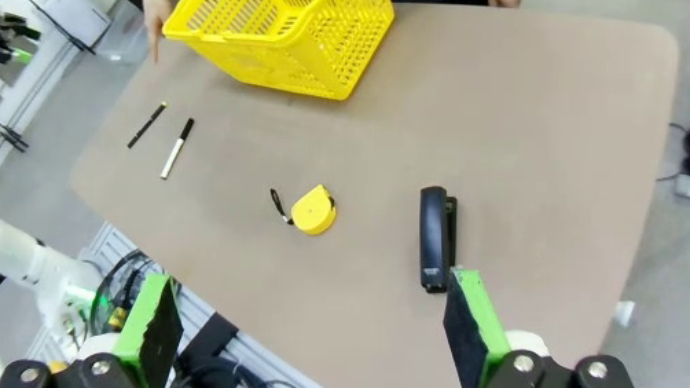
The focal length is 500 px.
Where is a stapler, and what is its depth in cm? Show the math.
Location: (437, 237)
Endpoints: (438, 186), (438, 292)
Size in pixels = 292 - 186 = 106 px
Physical size ≈ 12.0 cm
Distance = focal length · physical size / size in pixels = 500 · 12.0 / 106 = 56.6 cm
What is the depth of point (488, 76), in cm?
66.6
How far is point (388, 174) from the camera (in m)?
0.667
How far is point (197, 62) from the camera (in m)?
1.120
